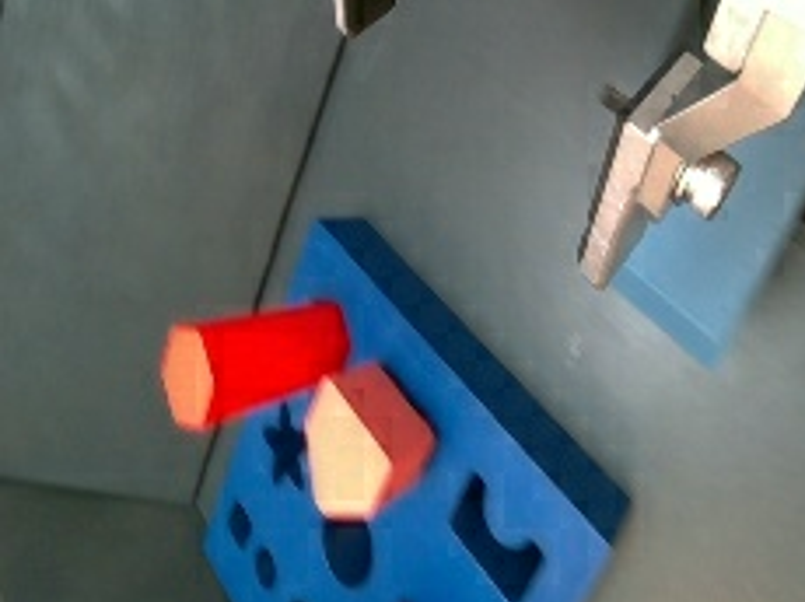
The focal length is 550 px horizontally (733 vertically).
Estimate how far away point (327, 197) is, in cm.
42.3
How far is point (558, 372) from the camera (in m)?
0.328
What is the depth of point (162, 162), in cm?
40.5
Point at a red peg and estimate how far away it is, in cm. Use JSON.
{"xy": [215, 372], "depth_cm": 27.0}
